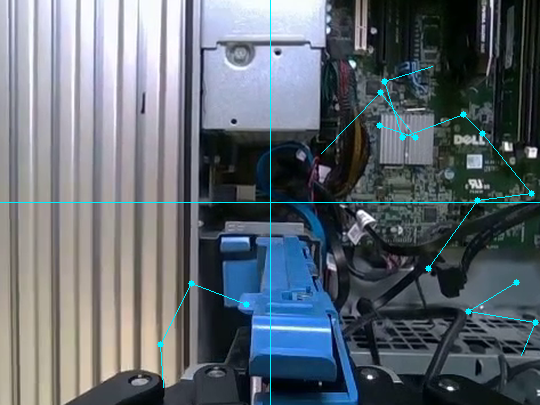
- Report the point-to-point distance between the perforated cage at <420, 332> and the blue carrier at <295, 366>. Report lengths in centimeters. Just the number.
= 28.6
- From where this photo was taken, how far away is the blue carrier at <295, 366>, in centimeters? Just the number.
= 10.3
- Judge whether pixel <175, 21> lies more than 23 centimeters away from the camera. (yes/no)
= yes
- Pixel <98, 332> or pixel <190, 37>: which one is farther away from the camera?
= pixel <98, 332>
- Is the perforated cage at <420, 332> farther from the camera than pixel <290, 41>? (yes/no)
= yes
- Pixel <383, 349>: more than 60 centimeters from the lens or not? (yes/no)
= no
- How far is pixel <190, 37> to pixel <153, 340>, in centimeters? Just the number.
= 28.3
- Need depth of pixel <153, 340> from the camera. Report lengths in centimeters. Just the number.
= 40.8
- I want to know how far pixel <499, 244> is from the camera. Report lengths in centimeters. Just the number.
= 39.2
